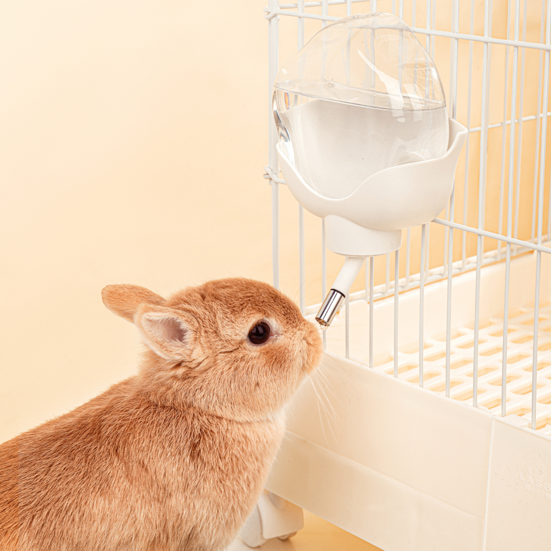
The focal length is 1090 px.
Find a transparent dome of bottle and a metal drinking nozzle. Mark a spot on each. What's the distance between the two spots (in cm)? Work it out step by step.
Transparent dome of bottle: at (359, 104), depth ≈ 57.6 cm
Metal drinking nozzle: at (339, 290), depth ≈ 59.6 cm
Difference in the image plane ≈ 9.9 cm
Depth difference = 59.6 − 57.6 = 2.0 cm
Distance = √(difference in the image plane² + depth difference²) = √(9.9² + 2.0²) = 10.1 cm
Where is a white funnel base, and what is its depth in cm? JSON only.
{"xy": [358, 239], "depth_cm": 59.1}
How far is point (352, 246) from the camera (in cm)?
59.3
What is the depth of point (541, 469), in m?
0.576
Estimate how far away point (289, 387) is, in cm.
60.6
